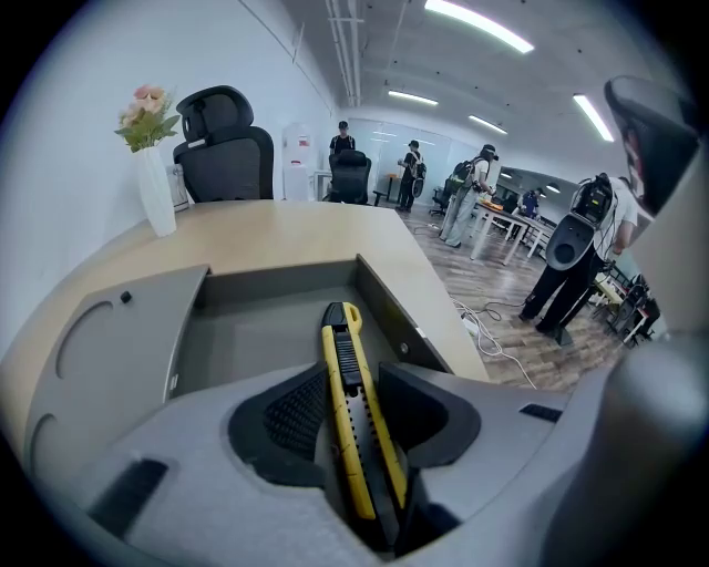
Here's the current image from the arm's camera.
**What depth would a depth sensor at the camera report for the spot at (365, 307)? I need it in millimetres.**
160 millimeters

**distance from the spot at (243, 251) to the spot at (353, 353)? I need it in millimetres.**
235 millimeters

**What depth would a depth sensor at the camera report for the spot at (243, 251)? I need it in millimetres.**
234 millimeters

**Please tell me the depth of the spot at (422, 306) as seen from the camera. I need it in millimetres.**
178 millimeters

